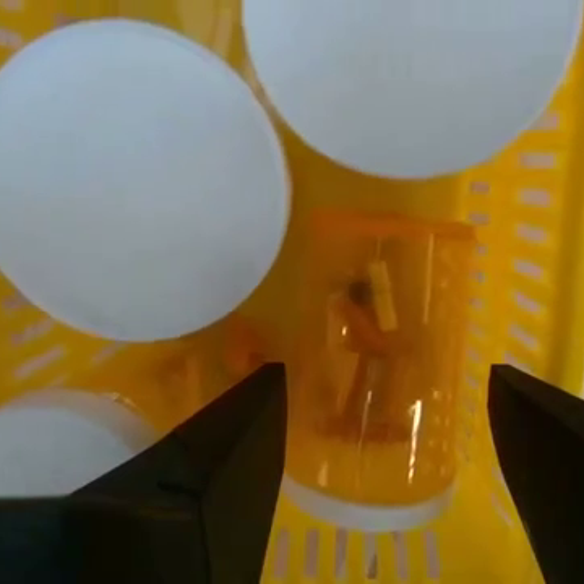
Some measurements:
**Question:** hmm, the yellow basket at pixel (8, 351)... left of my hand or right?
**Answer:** Left

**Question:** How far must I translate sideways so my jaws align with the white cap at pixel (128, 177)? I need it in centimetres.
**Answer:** 4.0 centimetres left

